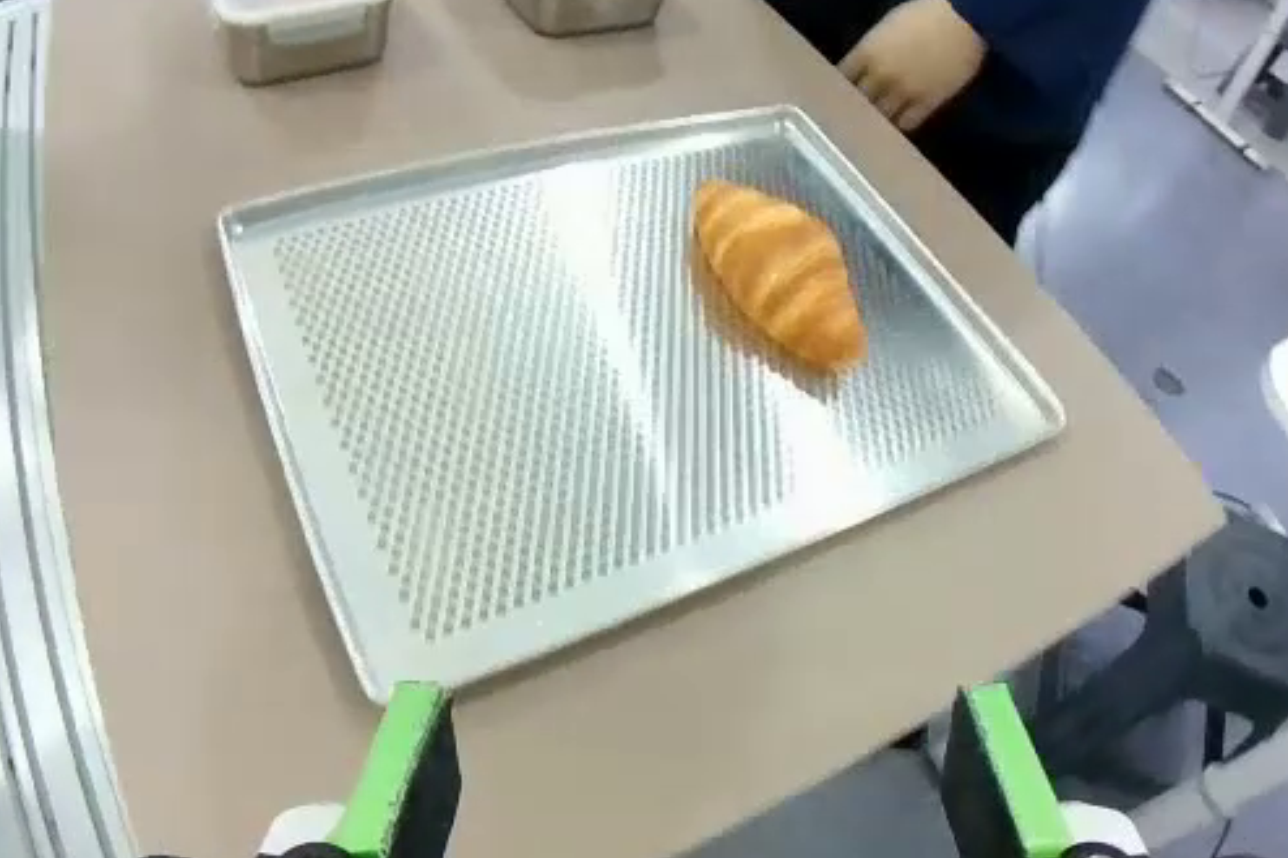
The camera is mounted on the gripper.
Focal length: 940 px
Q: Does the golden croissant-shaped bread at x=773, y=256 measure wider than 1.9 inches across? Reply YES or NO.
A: YES.
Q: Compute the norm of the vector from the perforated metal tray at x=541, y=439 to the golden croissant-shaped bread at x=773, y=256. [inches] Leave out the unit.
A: 6.3
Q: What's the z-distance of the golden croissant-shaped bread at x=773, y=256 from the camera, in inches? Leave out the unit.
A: 19.7
